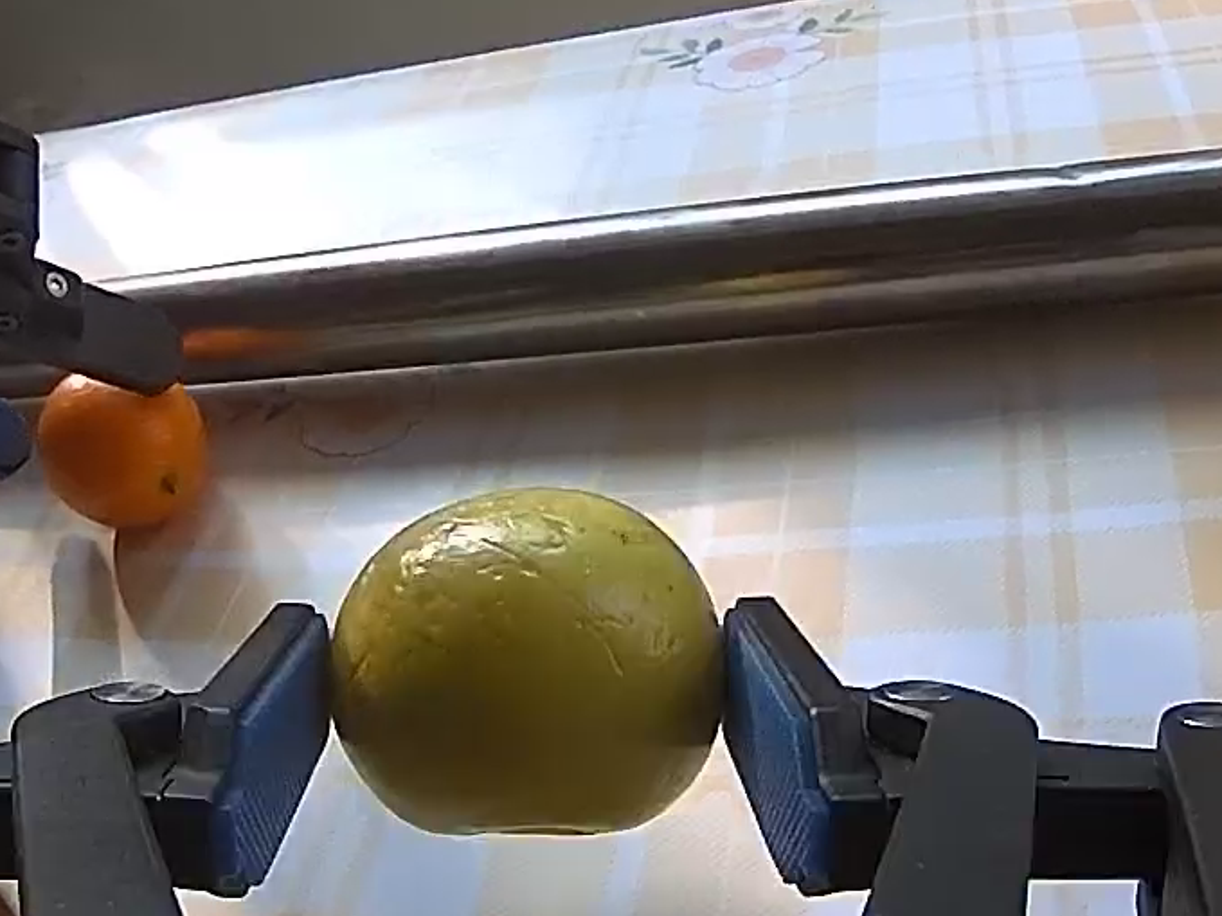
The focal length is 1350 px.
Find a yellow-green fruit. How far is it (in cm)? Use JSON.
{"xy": [531, 663], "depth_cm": 11.9}
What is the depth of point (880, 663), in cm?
19.8
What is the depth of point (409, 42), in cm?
154.3
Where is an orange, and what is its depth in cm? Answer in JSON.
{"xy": [121, 459], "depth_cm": 26.4}
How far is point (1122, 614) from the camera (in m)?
0.190
